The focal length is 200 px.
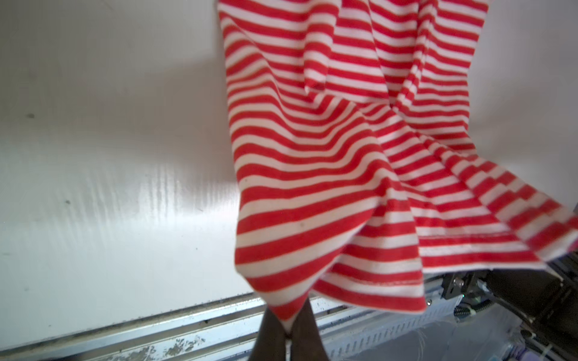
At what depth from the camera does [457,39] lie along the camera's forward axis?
165mm

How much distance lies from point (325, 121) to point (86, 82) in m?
0.131

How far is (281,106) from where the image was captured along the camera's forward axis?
0.118 meters

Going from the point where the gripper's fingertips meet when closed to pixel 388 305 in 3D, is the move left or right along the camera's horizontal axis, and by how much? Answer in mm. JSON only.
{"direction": "right", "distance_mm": 44}

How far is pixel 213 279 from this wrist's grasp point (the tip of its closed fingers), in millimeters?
99

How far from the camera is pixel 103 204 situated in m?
0.125

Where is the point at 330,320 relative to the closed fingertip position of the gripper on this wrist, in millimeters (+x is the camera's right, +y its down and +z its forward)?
(49, 98, 135)

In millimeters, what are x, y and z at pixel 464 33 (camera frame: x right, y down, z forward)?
(145, -113, 165)

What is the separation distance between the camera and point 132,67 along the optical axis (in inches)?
4.29

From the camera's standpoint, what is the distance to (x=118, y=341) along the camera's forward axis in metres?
0.153

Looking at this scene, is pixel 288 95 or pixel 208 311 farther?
pixel 208 311

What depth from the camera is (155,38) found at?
0.109 meters

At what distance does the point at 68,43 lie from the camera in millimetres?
99

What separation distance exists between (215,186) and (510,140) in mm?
344

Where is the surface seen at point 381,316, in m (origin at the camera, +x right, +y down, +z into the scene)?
(0.121, 0.164, 0.261)

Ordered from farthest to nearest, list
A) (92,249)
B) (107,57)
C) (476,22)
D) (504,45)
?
(504,45), (476,22), (92,249), (107,57)

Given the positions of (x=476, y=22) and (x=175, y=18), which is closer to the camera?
(x=175, y=18)

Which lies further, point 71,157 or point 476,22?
point 476,22

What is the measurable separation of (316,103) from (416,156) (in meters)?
0.082

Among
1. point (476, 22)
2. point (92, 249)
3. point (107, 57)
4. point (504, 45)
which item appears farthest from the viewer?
point (504, 45)

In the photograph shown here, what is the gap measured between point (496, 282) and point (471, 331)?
17.5 cm

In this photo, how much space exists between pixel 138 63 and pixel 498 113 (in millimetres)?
336

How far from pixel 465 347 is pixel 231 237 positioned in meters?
0.545

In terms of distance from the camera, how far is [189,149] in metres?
0.131

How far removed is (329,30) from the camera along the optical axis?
0.118 m

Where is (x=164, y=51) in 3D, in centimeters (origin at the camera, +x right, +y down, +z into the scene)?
(-6.9, -6.6, 11.1)

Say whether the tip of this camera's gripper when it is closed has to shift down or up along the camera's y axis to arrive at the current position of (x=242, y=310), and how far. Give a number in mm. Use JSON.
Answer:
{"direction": "down", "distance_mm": 60}
